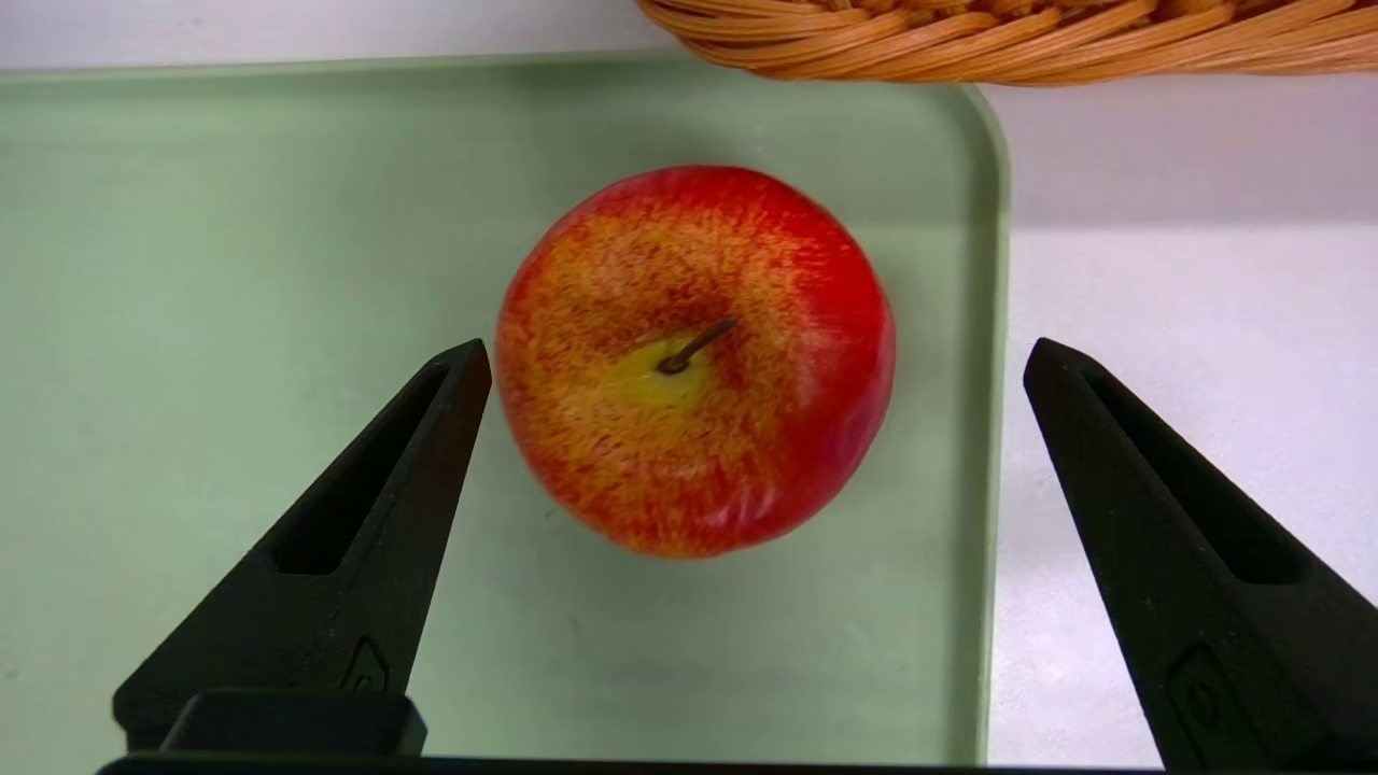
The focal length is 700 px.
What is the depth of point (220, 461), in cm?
20.8
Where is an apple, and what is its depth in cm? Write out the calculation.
Location: (695, 324)
Edge pixels: (527, 461), (865, 258)
Size in pixels = √((865 - 527)² + (461 - 258)²) = 394 px
Actual size ≈ 7.1 cm
Depth = focal length · actual size / size in pixels = 700 · 7.1 / 394 = 12.6 cm
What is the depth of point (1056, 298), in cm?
17.9
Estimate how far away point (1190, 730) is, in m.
0.075
